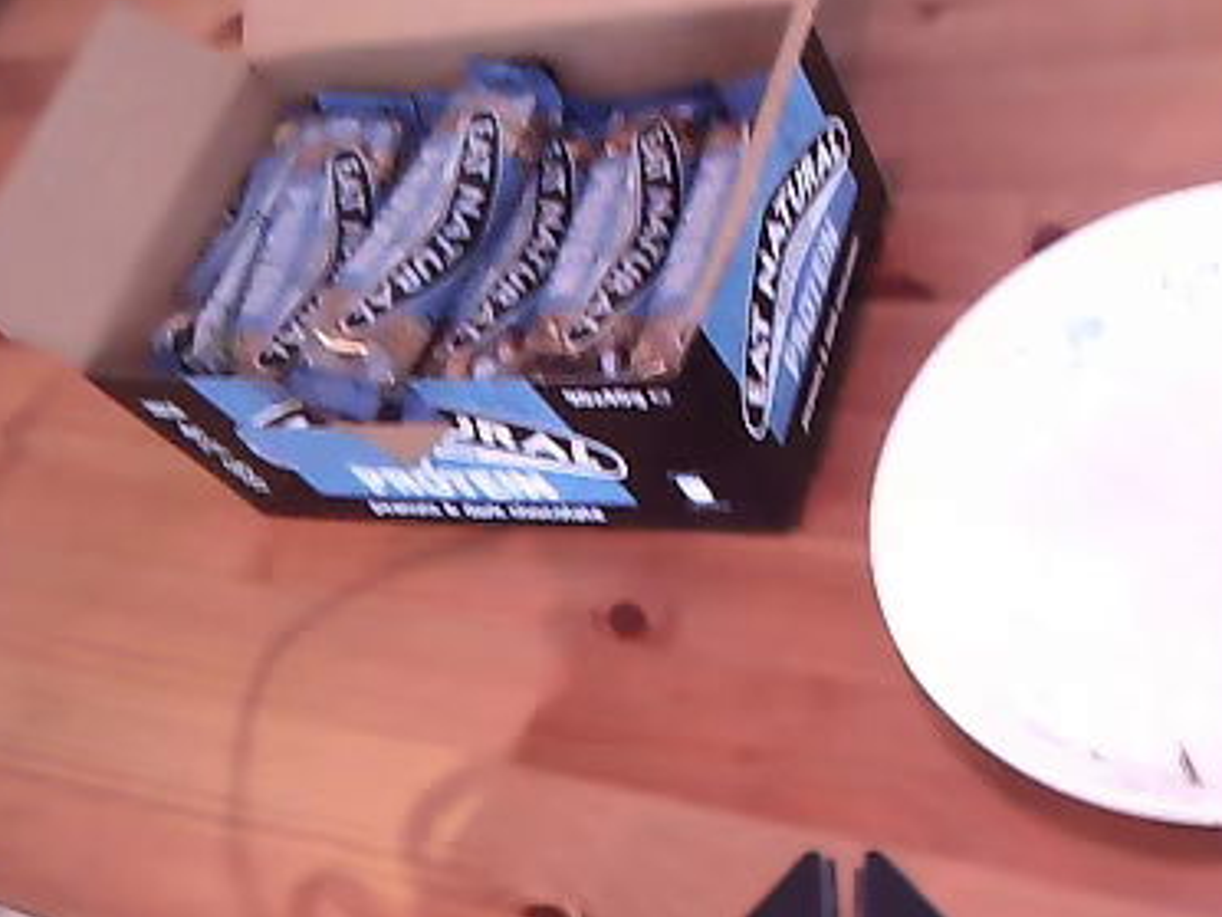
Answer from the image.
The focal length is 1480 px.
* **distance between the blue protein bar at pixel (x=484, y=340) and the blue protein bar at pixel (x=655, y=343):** 0.066 m
